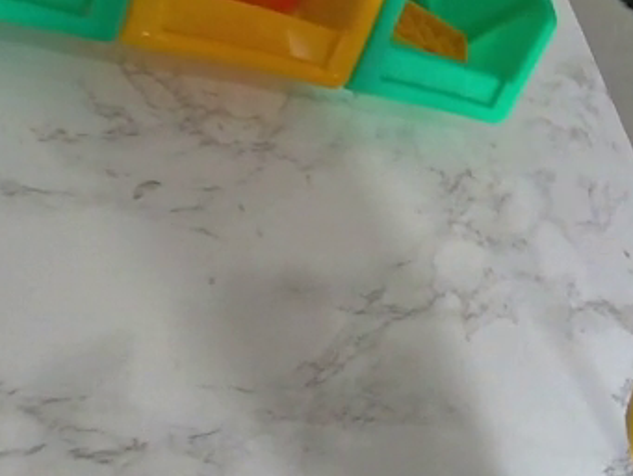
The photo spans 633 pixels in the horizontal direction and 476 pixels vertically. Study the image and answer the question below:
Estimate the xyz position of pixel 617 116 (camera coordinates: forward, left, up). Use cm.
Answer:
(58.1, -23.5, 9.6)

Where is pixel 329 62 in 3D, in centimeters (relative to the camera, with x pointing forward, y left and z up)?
(35.0, -0.6, 8.6)

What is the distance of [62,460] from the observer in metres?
0.265

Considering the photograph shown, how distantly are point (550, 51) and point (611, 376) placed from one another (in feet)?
0.779

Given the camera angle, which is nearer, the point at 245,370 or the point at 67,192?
the point at 67,192

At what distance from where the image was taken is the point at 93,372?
28.0cm

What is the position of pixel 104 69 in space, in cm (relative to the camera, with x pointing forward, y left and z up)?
(31.8, 9.6, 7.6)

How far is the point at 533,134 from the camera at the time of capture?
50.3cm

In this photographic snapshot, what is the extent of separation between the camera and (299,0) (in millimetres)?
384

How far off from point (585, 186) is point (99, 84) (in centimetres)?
35.5

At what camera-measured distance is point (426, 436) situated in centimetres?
37.1

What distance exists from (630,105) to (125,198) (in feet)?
1.578

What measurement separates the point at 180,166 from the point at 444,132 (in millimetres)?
186

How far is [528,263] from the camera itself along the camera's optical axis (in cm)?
45.9

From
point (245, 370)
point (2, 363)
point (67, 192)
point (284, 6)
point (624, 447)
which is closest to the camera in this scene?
point (2, 363)

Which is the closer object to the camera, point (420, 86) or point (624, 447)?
point (420, 86)

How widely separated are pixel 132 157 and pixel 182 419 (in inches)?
4.44

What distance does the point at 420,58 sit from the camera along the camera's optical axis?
37.8 centimetres

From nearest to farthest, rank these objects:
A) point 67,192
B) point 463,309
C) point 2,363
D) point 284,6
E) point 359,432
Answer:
point 2,363 < point 67,192 < point 359,432 < point 284,6 < point 463,309

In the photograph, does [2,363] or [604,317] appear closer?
[2,363]

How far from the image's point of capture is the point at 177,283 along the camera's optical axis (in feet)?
1.023

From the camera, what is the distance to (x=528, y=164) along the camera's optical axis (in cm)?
49.1

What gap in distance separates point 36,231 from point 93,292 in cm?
3.3
